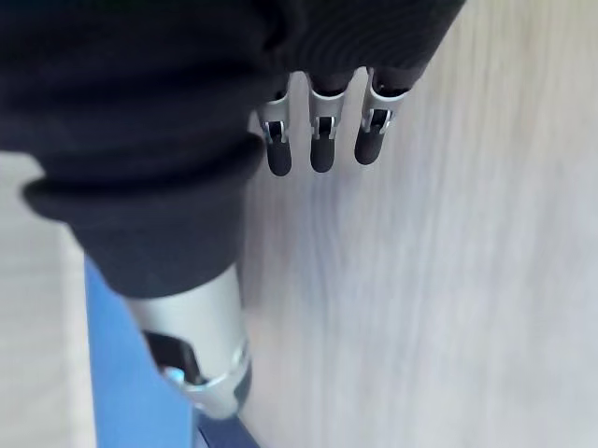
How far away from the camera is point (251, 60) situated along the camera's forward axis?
0.174ft

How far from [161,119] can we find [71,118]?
0.014 m

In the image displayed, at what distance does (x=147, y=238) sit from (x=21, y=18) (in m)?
0.040

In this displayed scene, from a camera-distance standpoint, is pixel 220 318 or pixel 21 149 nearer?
pixel 21 149

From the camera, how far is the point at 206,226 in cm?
6.5

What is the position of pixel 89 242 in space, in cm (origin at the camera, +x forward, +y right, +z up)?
(6.5, -4.7, -0.2)

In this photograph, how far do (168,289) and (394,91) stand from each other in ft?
0.346

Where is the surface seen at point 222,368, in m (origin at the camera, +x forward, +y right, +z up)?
(0.096, -0.023, -0.046)

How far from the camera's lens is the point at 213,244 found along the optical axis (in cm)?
6.8

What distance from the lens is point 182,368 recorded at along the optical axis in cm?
9.0

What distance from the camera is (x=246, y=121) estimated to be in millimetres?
62

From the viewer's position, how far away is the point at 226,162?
0.061m

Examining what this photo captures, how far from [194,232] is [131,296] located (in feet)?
0.087

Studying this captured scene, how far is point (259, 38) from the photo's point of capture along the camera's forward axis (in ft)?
0.170

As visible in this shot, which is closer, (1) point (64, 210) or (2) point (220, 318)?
(1) point (64, 210)

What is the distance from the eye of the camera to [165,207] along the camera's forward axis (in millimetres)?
59

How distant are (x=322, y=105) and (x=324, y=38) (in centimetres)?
8.7

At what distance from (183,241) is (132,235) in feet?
0.034

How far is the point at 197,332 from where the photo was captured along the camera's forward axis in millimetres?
83

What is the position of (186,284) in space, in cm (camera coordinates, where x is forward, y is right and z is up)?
(7.2, -2.7, -1.3)

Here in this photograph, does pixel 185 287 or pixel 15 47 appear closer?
pixel 15 47
